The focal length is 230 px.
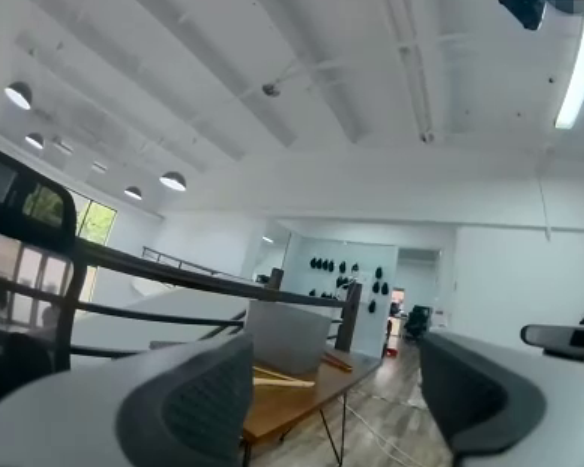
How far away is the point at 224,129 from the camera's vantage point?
4460 mm

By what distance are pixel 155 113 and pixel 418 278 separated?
26.122ft

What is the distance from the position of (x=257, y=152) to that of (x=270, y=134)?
40.06 inches

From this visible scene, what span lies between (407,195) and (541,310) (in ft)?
6.967

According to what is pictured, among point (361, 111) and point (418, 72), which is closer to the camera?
point (418, 72)

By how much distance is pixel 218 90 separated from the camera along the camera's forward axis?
3.429 m

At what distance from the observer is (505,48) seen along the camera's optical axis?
3.817ft

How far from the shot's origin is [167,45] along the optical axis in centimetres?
268.0

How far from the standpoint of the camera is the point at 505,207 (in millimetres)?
1890

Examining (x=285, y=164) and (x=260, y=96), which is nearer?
(x=260, y=96)

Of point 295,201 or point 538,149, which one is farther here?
point 295,201

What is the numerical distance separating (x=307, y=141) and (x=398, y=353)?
197.40 inches

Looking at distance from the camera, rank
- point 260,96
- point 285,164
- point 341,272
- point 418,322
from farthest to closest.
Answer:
1. point 418,322
2. point 341,272
3. point 285,164
4. point 260,96

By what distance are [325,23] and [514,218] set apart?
3.090 m

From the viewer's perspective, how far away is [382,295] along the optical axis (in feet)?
14.088

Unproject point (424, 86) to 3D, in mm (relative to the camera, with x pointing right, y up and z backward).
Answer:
(1403, 1668, -1946)

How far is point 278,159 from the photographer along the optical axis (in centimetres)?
446.3

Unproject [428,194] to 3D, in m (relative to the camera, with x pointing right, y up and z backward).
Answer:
(1.741, 0.508, -2.527)

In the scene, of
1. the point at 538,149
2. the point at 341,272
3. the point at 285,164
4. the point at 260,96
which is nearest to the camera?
the point at 538,149

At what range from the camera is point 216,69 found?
2.929 metres

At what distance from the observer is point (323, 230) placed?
17.913ft

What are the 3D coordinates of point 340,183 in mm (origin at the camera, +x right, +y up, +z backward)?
(733, 777, -3398)

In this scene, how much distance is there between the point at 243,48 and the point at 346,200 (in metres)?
2.578
